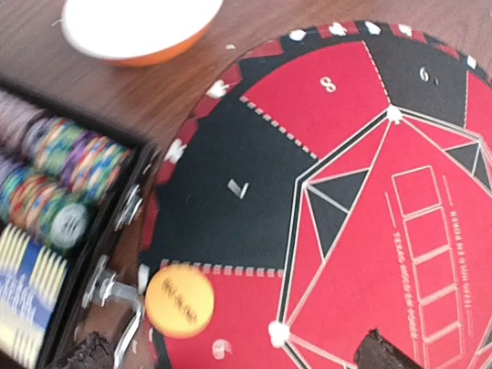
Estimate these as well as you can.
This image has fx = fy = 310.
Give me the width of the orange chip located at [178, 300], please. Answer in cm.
4.9 centimetres
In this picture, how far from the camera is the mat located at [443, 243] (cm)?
22.2 centimetres
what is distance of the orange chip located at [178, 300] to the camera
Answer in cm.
20.4 centimetres
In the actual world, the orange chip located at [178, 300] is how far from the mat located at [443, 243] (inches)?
8.8 inches
